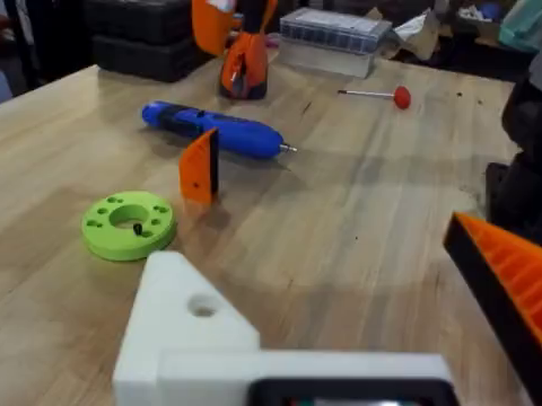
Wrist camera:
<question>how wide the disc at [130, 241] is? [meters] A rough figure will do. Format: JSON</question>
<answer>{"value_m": 0.09}</answer>
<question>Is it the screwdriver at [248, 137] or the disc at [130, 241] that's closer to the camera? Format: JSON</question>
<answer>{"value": "disc"}</answer>
